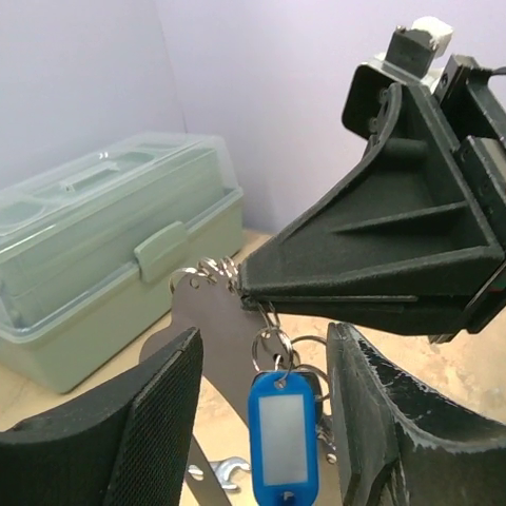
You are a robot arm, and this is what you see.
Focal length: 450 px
Input: How far are you from the blue tag near (283, 400)? Measure from the fingertips. Answer in mm.
Output: 22 millimeters
